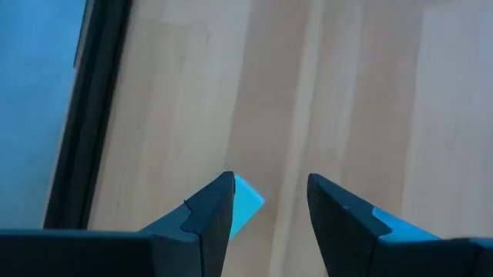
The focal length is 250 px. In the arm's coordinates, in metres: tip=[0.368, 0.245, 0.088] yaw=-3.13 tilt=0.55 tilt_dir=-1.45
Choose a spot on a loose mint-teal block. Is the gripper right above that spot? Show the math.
Loose mint-teal block: pixel (246, 201)
Going straight down, the gripper lands at: (269, 187)
Gap right in the picture ≈ -0.017 m
Gap up in the picture ≈ -0.011 m
Picture right, in the arm's axes = (cos(yaw), sin(yaw)) = (cos(-3.13), sin(-3.13)) = (-1.000, -0.012)
Picture up, in the arm's axes = (-sin(yaw), cos(yaw)) = (0.012, -1.000)
Move = gap right × picture right + gap up × picture up = -0.017 × (-1.000, -0.012) + (-0.011) × (0.012, -1.000) = (0.017, 0.011) m
Target = tip + move = (0.368, 0.245) + (0.017, 0.011) = (0.385, 0.256) m
Distance to move = √(0.017² + 0.011²) = 0.02025 m
Lined up (within 0.02 m)? 0.02025 ≥ 0.02, so no
